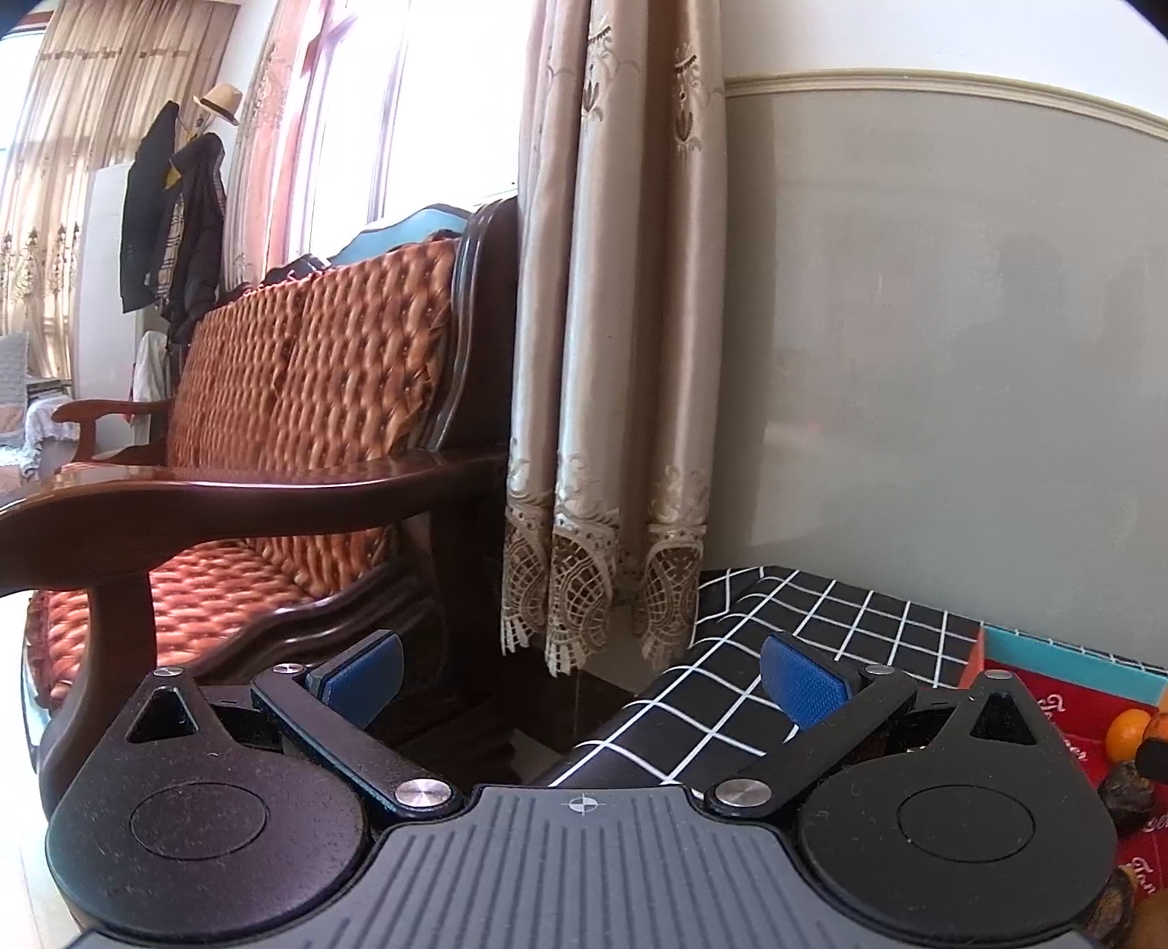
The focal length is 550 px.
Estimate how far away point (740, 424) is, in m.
0.578
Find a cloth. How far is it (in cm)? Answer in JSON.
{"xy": [622, 133], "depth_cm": 43.3}
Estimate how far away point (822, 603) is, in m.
0.441
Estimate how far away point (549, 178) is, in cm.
46.9
